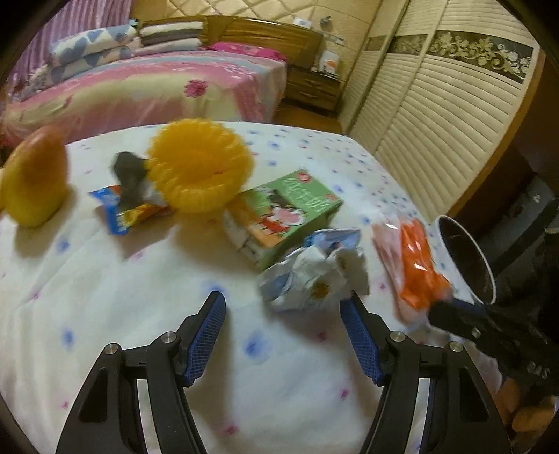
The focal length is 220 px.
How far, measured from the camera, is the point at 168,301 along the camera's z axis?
0.400 ft

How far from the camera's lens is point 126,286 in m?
0.118

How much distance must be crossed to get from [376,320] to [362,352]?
16 mm

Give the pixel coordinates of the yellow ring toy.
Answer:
[199,163]

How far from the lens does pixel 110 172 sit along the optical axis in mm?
178

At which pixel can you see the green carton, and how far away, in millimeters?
[290, 212], 152 millimeters

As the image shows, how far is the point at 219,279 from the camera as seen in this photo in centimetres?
14.2

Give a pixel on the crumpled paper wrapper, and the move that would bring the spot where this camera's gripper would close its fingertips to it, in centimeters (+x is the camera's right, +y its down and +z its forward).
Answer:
[314,276], offset (1.8, -1.3, -1.8)

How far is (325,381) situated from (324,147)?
11.98 inches

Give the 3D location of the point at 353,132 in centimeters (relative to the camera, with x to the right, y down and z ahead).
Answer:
(51.4, -71.6, 135.4)

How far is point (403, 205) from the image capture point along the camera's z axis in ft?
0.896

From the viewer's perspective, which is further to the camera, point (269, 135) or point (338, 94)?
point (338, 94)

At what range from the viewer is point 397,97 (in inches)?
32.81

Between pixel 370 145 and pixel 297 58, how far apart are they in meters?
1.082

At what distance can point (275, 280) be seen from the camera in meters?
0.124

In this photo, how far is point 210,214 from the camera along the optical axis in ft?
0.570

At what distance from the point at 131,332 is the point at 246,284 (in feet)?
0.280

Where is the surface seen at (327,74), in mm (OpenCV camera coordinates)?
(392, -1351, 1441)

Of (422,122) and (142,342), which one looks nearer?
(142,342)

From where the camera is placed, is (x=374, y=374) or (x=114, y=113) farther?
(x=114, y=113)
